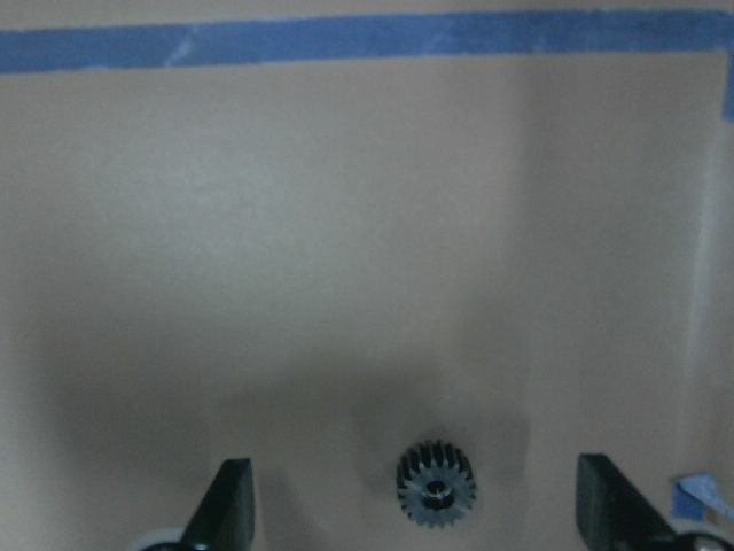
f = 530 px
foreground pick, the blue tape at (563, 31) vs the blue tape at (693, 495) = blue tape at (563, 31)
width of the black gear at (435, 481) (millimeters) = 21
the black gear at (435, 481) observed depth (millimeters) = 148
